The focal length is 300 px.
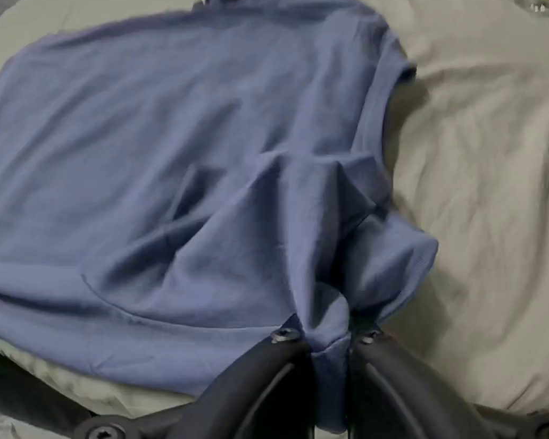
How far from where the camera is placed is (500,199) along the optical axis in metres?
0.177

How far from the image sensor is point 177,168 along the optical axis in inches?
8.52

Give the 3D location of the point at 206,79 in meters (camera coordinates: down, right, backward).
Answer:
(-0.129, -0.068, -0.263)

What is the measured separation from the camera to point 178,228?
19.1 centimetres

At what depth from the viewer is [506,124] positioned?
0.208m

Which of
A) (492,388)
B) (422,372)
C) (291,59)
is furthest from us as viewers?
(291,59)

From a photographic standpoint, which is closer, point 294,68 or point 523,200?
point 523,200

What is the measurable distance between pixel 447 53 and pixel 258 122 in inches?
8.97

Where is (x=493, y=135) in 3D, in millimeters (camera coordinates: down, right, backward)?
(-70, 186, -204)

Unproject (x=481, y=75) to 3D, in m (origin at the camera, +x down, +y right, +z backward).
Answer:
(-0.150, 0.213, -0.239)

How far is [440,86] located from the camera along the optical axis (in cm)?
23.4

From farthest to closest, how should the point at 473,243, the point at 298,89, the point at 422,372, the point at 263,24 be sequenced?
1. the point at 263,24
2. the point at 298,89
3. the point at 473,243
4. the point at 422,372

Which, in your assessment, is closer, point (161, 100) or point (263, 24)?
point (161, 100)

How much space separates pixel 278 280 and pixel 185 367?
0.070 metres

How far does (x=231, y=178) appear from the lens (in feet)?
0.682

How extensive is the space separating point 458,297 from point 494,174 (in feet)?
0.351

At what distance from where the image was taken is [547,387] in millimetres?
115

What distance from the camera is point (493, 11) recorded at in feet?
1.010

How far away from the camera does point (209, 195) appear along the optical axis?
0.205m

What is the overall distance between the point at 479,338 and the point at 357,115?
6.97 inches

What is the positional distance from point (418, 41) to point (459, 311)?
0.942 ft

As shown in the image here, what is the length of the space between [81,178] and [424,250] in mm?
260

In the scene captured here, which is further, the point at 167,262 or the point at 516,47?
the point at 516,47
